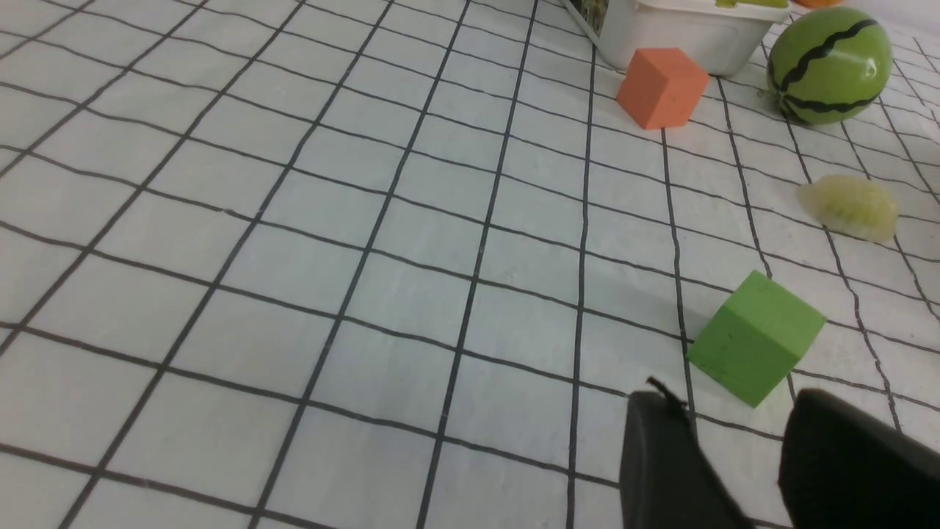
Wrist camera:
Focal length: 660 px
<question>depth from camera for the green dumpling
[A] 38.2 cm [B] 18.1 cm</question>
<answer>[A] 38.2 cm</answer>
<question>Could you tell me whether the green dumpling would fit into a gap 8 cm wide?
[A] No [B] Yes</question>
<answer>[B] Yes</answer>
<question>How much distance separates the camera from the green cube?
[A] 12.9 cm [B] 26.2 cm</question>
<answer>[B] 26.2 cm</answer>
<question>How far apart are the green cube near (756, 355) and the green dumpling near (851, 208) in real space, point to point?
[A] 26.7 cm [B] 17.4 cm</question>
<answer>[B] 17.4 cm</answer>
